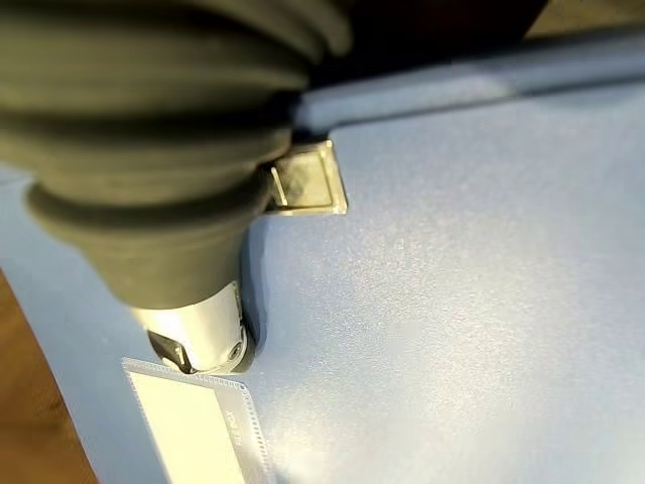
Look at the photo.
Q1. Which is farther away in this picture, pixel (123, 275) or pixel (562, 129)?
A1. pixel (123, 275)

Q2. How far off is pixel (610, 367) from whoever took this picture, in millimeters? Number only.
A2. 77

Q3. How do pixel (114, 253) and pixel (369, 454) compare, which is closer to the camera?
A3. pixel (114, 253)

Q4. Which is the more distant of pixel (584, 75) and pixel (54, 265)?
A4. pixel (54, 265)

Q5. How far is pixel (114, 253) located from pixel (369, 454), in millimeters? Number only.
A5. 121

